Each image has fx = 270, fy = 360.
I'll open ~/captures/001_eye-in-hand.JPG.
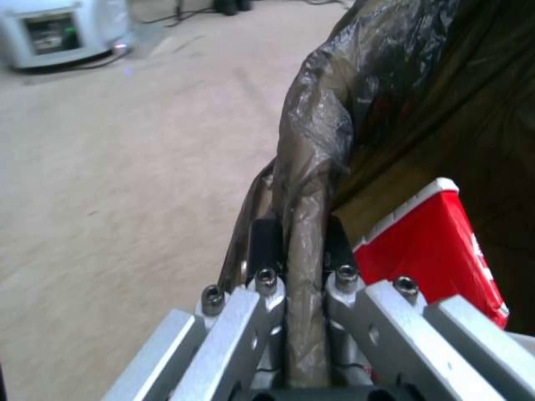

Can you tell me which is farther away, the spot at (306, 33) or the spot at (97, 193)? spot at (306, 33)
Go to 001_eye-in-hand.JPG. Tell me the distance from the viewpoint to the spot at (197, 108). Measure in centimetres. 79.4
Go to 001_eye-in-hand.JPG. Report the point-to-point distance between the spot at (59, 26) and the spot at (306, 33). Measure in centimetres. 94.8
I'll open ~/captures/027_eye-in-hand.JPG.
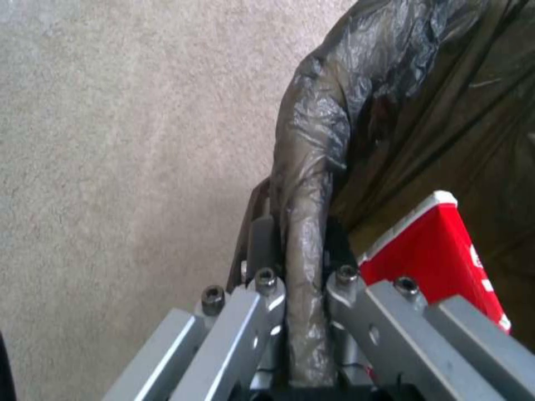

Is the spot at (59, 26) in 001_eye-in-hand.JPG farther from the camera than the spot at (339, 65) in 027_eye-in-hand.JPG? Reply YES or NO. YES
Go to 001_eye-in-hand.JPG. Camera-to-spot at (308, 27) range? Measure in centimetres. 129.5
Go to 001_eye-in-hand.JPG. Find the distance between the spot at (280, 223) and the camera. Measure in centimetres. 13.2
